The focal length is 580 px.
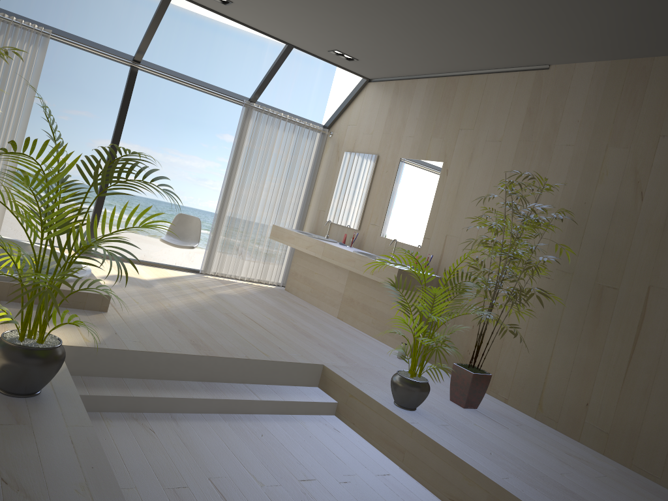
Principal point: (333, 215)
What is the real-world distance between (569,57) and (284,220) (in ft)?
12.6

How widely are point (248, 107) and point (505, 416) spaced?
433 centimetres

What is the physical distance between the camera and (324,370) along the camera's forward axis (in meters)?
4.23

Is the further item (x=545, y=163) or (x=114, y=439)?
(x=545, y=163)

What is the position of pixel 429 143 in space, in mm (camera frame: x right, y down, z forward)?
(967, -735, 5844)

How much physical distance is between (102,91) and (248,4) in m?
11.6

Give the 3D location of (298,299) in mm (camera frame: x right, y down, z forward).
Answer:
(-422, 988, 6854)

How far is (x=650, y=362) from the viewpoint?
371 centimetres

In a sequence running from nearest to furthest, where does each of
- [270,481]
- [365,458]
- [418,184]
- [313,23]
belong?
1. [270,481]
2. [365,458]
3. [313,23]
4. [418,184]

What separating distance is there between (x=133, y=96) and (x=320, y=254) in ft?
38.4

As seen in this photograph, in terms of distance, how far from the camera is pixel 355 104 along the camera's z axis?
707cm

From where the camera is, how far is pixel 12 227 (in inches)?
583

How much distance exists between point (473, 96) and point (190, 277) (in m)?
3.56

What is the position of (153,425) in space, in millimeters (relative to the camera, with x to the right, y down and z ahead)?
(-984, 1141, 3150)

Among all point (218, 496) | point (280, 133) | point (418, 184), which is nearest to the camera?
point (218, 496)

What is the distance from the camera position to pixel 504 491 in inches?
112

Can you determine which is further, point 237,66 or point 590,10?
point 237,66

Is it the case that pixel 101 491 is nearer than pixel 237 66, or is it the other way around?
pixel 101 491

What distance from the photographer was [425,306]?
3.66 metres

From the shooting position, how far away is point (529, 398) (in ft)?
14.3

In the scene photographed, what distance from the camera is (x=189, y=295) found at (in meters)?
5.47

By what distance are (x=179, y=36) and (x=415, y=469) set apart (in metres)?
15.1

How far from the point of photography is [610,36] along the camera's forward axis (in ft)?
13.0
